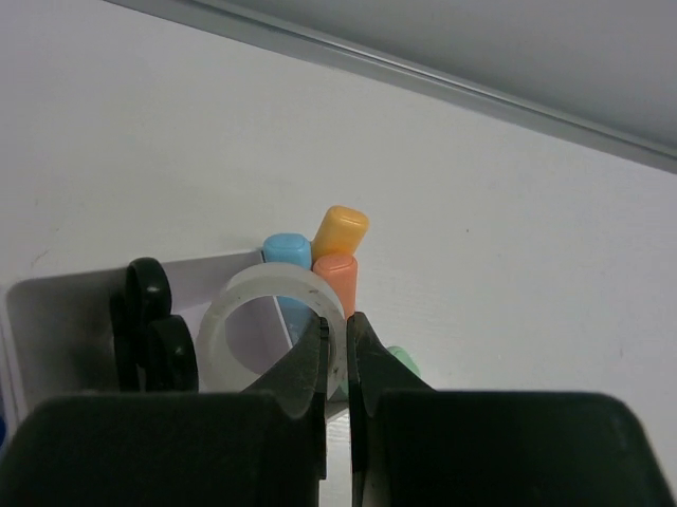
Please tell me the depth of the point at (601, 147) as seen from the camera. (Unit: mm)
~461 millimetres
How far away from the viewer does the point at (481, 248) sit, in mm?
~365 millimetres
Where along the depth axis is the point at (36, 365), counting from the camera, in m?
~0.144 metres
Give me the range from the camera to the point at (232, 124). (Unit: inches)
~13.0 inches
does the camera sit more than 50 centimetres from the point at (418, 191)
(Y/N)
N
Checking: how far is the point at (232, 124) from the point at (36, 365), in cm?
~23.6 centimetres
